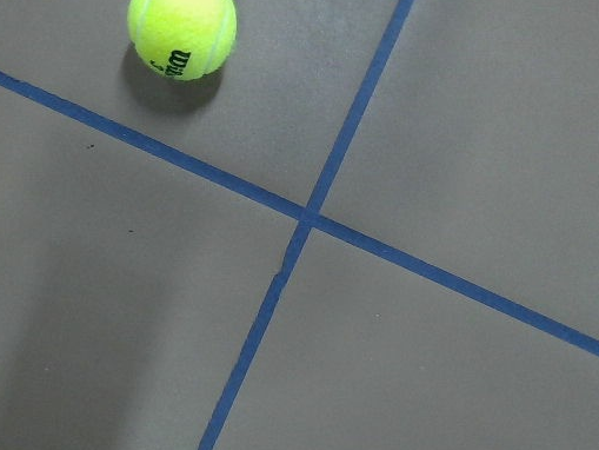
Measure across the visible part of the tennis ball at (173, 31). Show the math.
Real size ≈ 6.5 cm
Edge pixels: (130, 31), (235, 31)
Apparent size = 235 − 130 = 105 px
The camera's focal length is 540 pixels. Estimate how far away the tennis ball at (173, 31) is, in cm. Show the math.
Distance = focal length × real size / apparent size = 540 × 6.5 / 105 = 33.4 cm
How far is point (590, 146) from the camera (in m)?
0.389
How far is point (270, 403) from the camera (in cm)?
38.2
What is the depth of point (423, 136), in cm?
38.5
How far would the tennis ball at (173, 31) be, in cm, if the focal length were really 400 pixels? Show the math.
Distance = focal length × real size / apparent size = 400 × 6.5 / 105 = 24.8 cm
